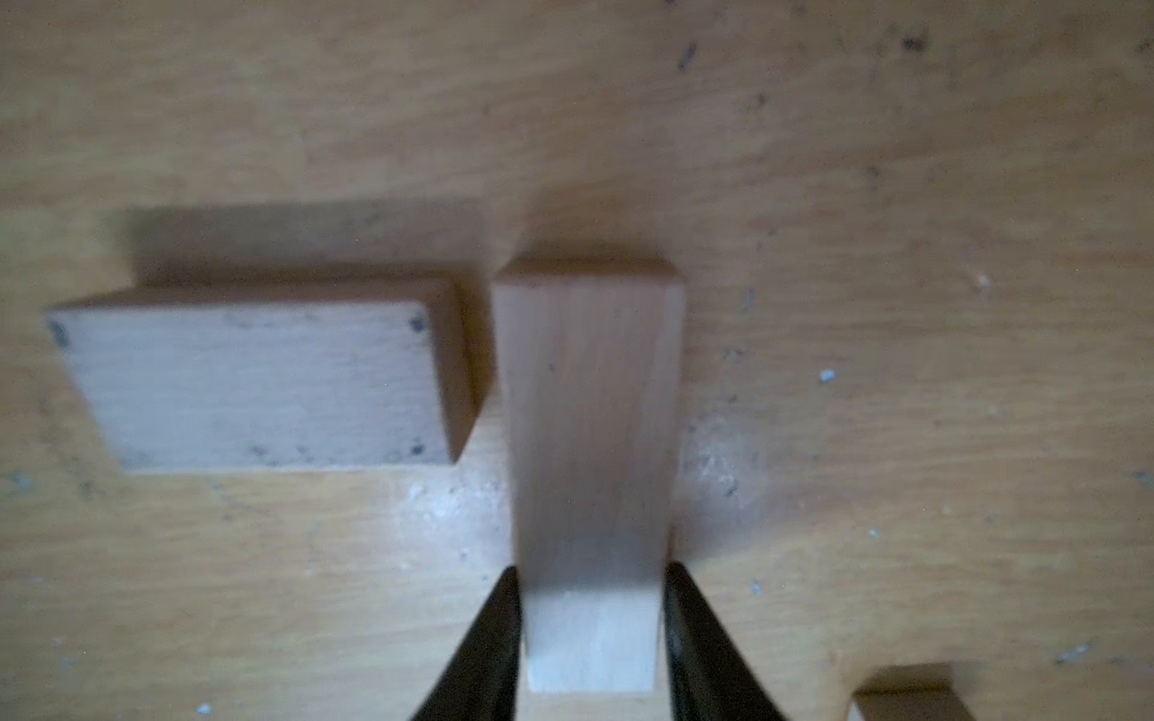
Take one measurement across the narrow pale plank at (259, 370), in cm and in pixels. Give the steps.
True span: about 2.9 cm
Endpoints: (257, 286), (263, 468)
Span in the image = sqrt((263 - 257)^2 + (468 - 286)^2) = 182 px
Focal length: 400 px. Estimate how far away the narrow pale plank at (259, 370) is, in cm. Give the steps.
Depth = focal length * true span / span in the image = 400 * 2.9 / 182 = 6.4 cm
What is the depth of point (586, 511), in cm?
7.5
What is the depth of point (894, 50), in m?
0.061
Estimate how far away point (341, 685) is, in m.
0.112
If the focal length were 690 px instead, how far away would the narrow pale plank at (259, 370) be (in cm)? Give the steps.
Depth = focal length * true span / span in the image = 690 * 2.9 / 182 = 11.0 cm
